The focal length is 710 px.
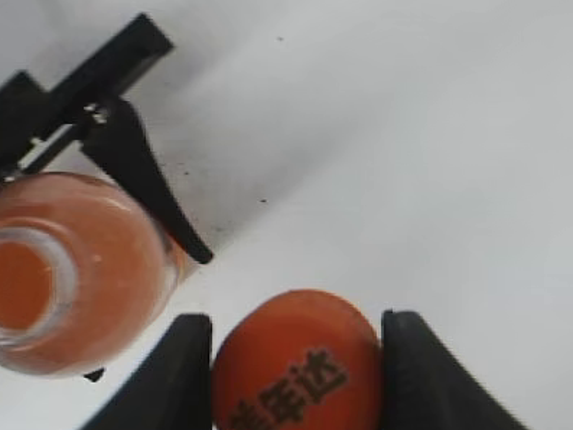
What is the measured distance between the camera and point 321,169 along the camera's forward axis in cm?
40.0

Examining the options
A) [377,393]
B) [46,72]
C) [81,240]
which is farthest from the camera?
[46,72]

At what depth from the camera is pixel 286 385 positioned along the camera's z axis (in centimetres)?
10.6

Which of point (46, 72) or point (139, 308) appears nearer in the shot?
point (139, 308)

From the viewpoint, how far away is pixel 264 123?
398mm

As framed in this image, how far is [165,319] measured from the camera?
1.271 ft

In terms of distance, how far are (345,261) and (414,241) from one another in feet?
0.14

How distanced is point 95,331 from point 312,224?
0.770 feet

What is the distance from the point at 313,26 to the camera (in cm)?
40.3

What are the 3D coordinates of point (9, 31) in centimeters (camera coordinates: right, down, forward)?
(-6.9, -4.6, 18.0)

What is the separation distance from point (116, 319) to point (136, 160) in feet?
0.31

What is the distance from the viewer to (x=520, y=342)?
1.337 feet

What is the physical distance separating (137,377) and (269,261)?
300 millimetres

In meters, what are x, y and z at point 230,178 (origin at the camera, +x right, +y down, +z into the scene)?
(-0.031, -0.020, 0.394)

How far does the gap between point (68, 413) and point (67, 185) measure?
8.34 inches

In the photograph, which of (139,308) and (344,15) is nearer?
(139,308)

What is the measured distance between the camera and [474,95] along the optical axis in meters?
0.41

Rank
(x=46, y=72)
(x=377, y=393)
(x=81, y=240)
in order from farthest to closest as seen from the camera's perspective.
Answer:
(x=46, y=72), (x=81, y=240), (x=377, y=393)

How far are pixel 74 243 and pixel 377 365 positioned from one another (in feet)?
0.32

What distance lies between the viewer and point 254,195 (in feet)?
1.30

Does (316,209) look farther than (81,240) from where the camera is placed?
Yes

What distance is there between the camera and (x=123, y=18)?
0.39m

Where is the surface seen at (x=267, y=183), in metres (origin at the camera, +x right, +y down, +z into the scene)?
(-0.010, -0.017, 0.396)
